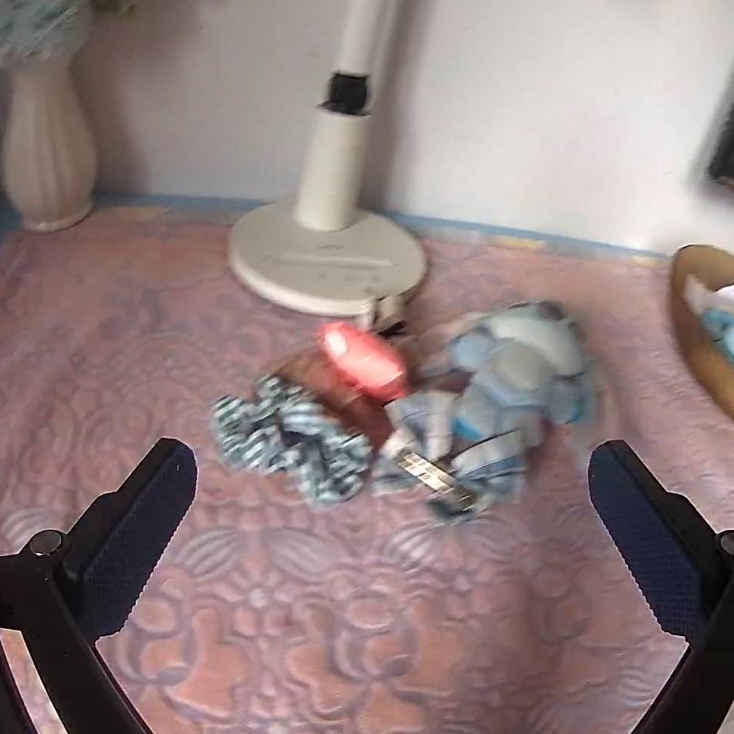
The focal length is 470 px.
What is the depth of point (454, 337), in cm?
30.5
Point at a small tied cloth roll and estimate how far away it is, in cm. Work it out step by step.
Location: (281, 429)
Opposite edges: (213, 405), (366, 470)
Apparent size = √((366 − 213)² + (470 − 405)²) = 166 px
Actual size ≈ 8.2 cm
Distance = focal length × actual size ÷ apparent size = 470 × 8.2 ÷ 166 = 23.2 cm
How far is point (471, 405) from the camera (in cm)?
25.1
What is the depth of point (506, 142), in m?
0.445
